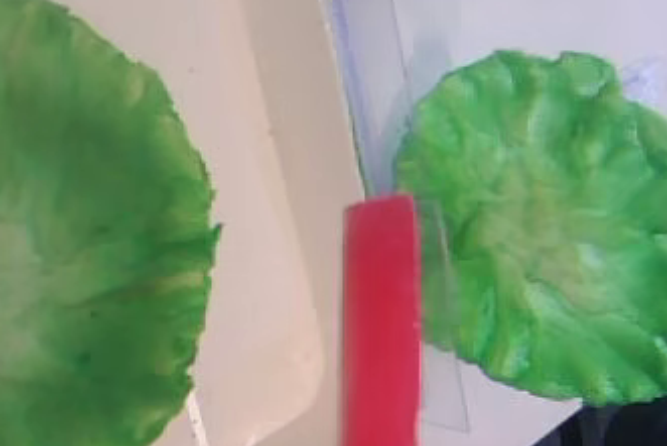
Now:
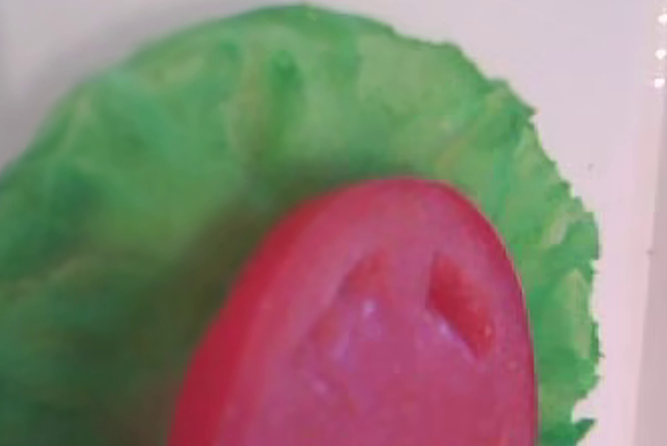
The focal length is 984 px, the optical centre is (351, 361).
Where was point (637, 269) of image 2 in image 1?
[262, 147]
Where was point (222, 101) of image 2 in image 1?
out of view
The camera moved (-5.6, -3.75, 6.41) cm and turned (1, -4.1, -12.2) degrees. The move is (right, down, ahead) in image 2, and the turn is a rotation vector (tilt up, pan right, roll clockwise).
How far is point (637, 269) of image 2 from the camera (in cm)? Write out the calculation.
Match in image 1: (262, 147)
Lens distortion: small
Corrected for the turn = (262, 147) rotated by (-1, 4.1, 12.2) degrees = (377, 159)
Parallax in x = 377 - 637 = -260 px
Pixels from centre = 377 - 351 = 26 px
Depth = (focal length × move right - pixels from centre × move ahead) / parallax = (984 × (-5.6) - 26 × 6.41) / (-260) = (-5510.4 - 166.66) / (-260) = -5677.06 / (-260) = 21.8 cm
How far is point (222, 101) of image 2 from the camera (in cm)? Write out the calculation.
Match in image 1: out of view, so can't triangulate
Depth by eye ≈ 12.5 cm
